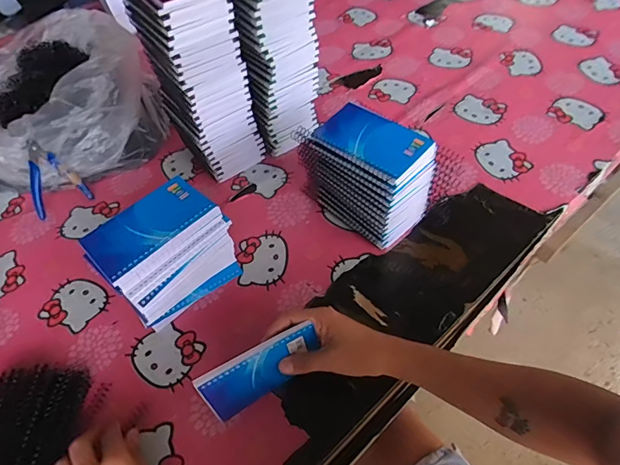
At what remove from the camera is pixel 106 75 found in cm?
62.4

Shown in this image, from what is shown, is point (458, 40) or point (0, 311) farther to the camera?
point (458, 40)

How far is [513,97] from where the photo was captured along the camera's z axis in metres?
0.76

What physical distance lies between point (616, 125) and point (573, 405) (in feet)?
1.77

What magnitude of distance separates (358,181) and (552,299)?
1.33 metres

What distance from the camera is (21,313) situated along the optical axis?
0.57m

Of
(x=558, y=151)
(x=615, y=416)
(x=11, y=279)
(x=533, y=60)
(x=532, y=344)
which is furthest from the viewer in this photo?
(x=532, y=344)

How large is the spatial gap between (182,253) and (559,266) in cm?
158.3

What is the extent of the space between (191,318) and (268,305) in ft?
0.33

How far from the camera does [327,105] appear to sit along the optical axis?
2.600 feet

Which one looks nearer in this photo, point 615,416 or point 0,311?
point 615,416

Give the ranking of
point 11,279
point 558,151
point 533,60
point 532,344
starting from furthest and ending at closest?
point 532,344 → point 533,60 → point 558,151 → point 11,279

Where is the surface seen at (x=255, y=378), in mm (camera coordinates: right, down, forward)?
(-59, 157, 450)

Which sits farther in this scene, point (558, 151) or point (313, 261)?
point (558, 151)

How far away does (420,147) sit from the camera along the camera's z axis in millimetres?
506

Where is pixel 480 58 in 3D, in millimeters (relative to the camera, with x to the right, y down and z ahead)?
(339, -346, 837)

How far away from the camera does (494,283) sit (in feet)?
1.82

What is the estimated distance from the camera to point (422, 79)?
81.3 cm

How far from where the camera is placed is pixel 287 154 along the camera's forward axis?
0.71 metres

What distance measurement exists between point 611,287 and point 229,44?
1.70 meters

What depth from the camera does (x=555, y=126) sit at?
724mm

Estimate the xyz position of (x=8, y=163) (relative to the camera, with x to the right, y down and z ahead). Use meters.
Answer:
(-0.463, -0.107, 0.640)

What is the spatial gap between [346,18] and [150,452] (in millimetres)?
940
